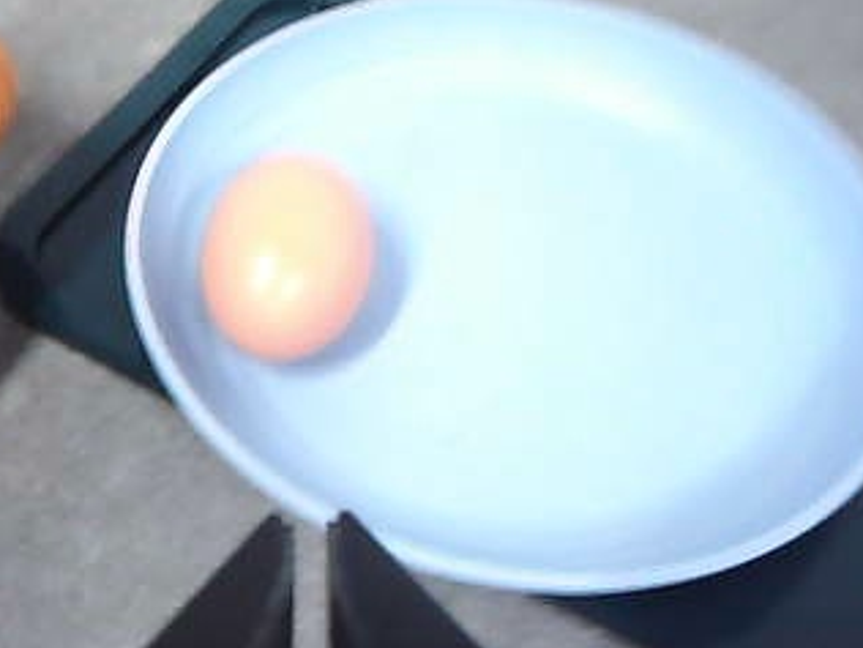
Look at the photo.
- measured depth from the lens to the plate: 32.1 cm.
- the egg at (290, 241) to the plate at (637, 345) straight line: 9.8 cm.
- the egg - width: 4.1 cm.
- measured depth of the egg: 29.3 cm.
